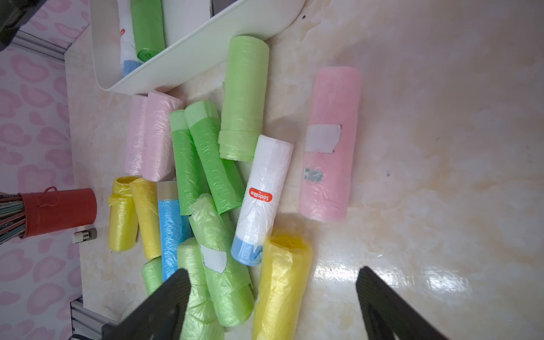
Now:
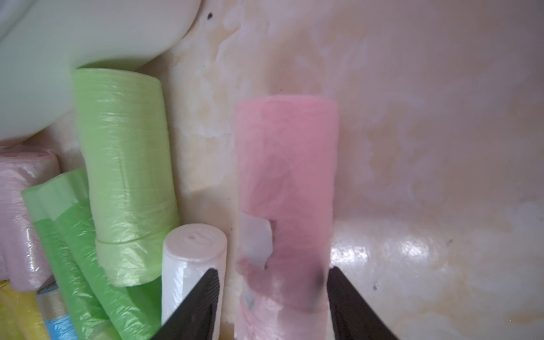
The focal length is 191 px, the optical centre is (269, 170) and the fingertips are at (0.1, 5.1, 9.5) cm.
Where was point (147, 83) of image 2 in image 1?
[266, 47]
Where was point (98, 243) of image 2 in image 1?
[222, 131]
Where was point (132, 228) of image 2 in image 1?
[244, 123]
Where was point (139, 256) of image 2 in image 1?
[244, 142]
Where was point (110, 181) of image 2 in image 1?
[239, 94]
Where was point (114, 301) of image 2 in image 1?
[216, 177]
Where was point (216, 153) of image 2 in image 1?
[294, 94]
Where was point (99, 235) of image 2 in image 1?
[224, 126]
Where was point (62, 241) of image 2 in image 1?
[189, 141]
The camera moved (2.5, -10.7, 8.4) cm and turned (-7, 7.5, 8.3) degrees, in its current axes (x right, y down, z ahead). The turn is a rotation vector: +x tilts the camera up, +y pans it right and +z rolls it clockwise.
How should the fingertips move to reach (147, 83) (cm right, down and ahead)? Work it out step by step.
In image 1: (266, 47)
Lens distortion: small
Without the rotation = (266, 47) rotated by (7, -7.5, -8.3) degrees = (218, 12)
Shift in x = 218 - 147 = 71 px
Pixels from centre = 218 - 269 = -51 px
Depth = (focal length * move right - pixels from centre * move ahead) / shift = (191 * 2.5 - (-51) * 8.4) / 71 = (477.5 - (-428.4)) / 71 = 905.9 / 71 = 12.8 cm
Right of the camera: about -8.2 cm
Down from the camera: about -5.5 cm
Offset = (right, down, depth) - fingertips = (-8.2, -5.5, 12.8) - (0.1, 5.1, 9.5) = (-8.3, -10.6, 3.3) cm
Would the fingertips close on that exact spot? no
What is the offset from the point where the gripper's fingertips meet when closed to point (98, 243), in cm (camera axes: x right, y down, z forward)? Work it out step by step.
In image 1: (222, 131)
Lens distortion: small, but non-square pixels can throw off triangulation
Depth by eye: about 13.0 cm
Right of the camera: about -11.7 cm
Down from the camera: about 4.6 cm
Offset = (right, down, depth) - fingertips = (-11.7, 4.6, 13.0) - (0.1, 5.1, 9.5) = (-11.8, -0.5, 3.5) cm
Would the fingertips close on that exact spot? no
